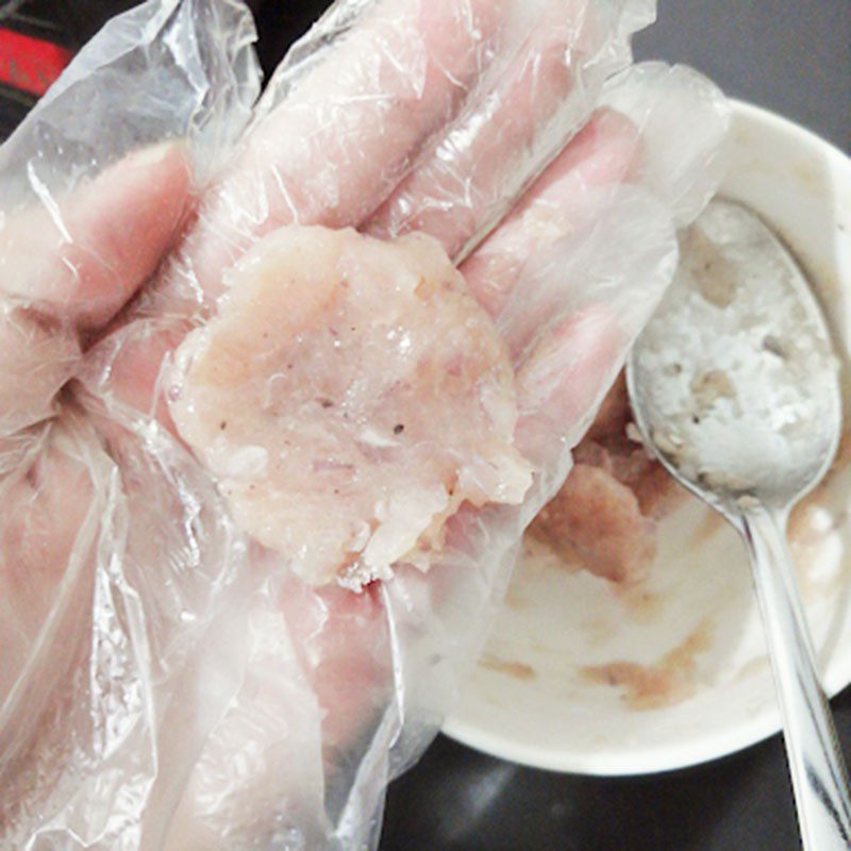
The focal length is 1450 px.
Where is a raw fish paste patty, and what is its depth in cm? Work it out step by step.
Position in the image: (348, 402)
Endpoints: (259, 243), (434, 552)
Apparent size = √((434 − 259)² + (552 − 243)²) = 355 px
True size ≈ 6.2 cm
Distance from the camera = focal length × true size / apparent size = 1450 × 6.2 / 355 = 25.3 cm
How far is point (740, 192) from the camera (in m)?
0.307
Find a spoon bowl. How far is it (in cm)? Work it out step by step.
Position in the image: (738, 369)
Endpoints: (719, 200), (735, 519)
Apparent size = √((735 − 719)² + (519 − 200)²) = 319 px
True size ≈ 6.8 cm
Distance from the camera = focal length × true size / apparent size = 1450 × 6.8 / 319 = 30.9 cm
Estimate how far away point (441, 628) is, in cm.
26.3
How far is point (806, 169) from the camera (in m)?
0.293
